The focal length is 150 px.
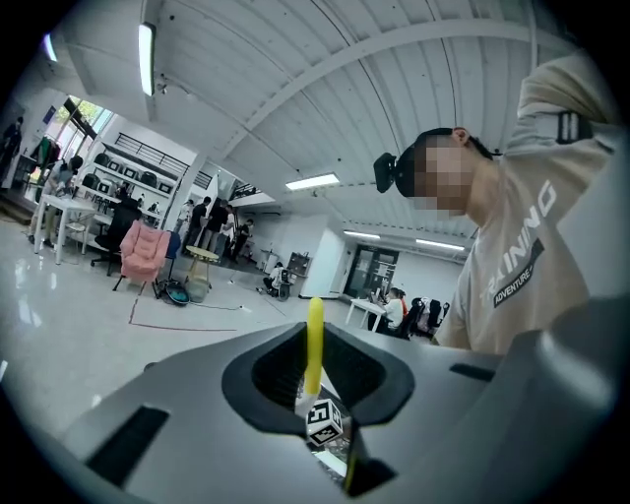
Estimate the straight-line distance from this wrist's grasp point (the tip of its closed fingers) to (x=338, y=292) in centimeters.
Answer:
608.4

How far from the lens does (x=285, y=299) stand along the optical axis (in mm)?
3676

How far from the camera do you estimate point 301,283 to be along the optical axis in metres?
4.565

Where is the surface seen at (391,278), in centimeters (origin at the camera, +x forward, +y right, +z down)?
(502.6, 283.9, 99.0)

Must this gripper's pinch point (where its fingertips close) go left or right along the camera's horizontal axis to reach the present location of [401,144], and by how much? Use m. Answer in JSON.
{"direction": "right", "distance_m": 1.081}

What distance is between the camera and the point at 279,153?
240.7cm

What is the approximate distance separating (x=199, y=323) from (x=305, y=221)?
4175 mm

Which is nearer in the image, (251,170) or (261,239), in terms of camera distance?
(251,170)

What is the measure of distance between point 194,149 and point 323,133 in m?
2.833

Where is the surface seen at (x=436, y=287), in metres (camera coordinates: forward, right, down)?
(4.017, 4.063, 1.221)

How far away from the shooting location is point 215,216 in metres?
3.443

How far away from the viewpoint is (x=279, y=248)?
17.688ft

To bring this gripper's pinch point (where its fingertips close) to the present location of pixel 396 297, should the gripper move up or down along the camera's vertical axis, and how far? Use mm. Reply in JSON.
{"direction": "down", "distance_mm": 827}

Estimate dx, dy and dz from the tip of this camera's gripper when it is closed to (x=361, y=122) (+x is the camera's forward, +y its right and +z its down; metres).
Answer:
(1.269, 0.558, -1.568)

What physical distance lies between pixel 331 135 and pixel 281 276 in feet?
10.038

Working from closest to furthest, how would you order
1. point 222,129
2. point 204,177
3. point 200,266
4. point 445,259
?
point 222,129
point 200,266
point 445,259
point 204,177

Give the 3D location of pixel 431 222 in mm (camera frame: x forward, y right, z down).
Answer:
(2875, 2725, -651)

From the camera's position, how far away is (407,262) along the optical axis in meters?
4.781

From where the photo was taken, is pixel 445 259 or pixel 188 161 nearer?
pixel 445 259

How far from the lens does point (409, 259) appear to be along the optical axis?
475.9 cm

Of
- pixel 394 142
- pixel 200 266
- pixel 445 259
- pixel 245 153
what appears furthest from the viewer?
pixel 445 259

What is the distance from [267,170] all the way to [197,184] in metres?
6.082

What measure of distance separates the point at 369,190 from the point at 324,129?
1.395m

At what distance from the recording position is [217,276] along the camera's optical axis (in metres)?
3.323

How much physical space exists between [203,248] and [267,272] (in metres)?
2.289

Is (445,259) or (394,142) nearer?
(394,142)

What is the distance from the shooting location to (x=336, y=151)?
6.565 ft
